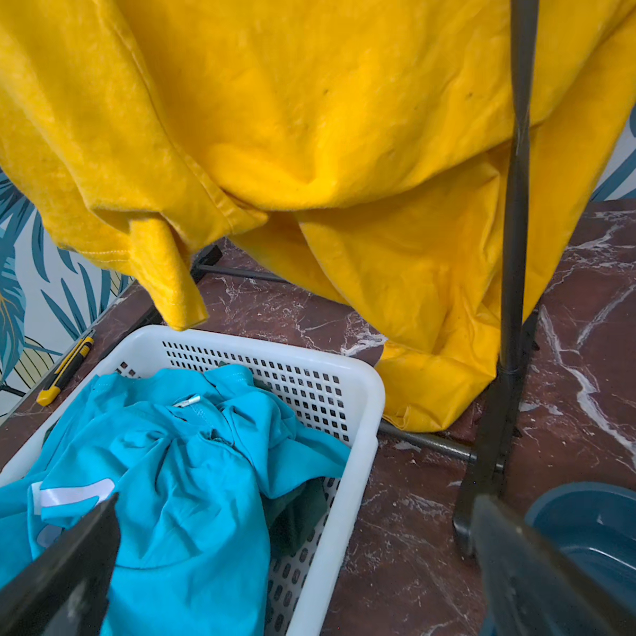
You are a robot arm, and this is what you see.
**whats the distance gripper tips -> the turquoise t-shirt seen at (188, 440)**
around 24.3 cm

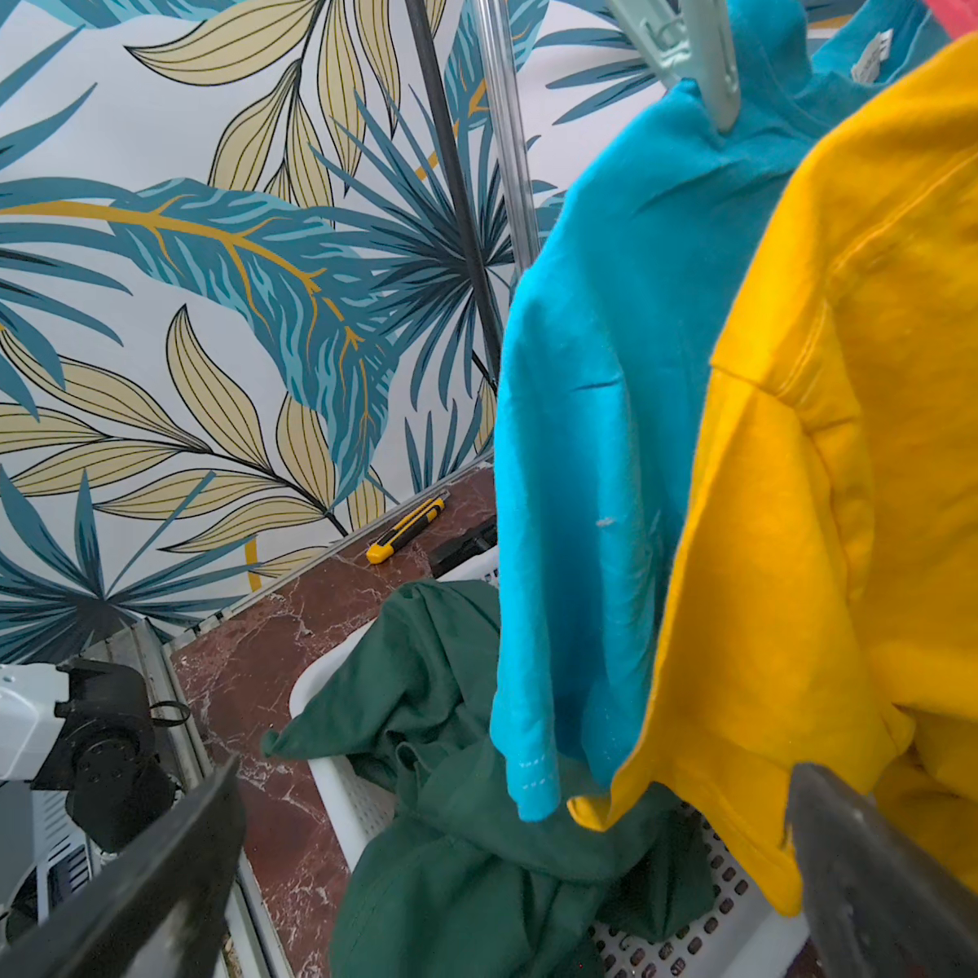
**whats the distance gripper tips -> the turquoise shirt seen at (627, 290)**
around 13.1 cm

